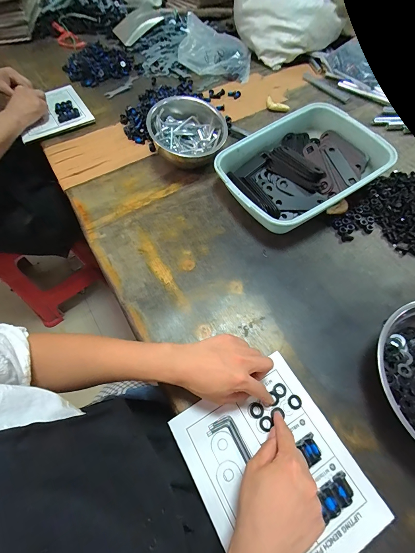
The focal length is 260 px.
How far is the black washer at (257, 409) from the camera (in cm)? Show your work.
Endpoints: (256, 402), (256, 419)
Physical span ≈ 2.4 cm
Span in pixels = 419 − 402 = 17 px
Depth = focal length × physical span / span in pixels = 260 × 2.4 / 17 = 36.7 cm
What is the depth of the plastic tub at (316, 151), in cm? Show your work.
Endpoints: (241, 206), (372, 130)
Physical span ≈ 31.9 cm
Span in pixels = √((372 − 241)² + (206 − 130)²) = 151 px
Depth = focal length × physical span / span in pixels = 260 × 31.9 / 151 = 54.9 cm
